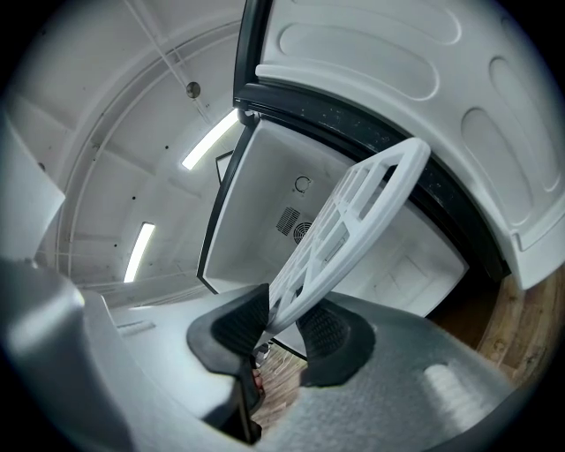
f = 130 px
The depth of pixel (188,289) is 310 centimetres.
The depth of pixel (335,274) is 6 centimetres.
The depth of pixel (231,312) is 6 centimetres.
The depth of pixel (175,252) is 304 centimetres.
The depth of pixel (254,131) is 18 centimetres.
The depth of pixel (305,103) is 10 centimetres.
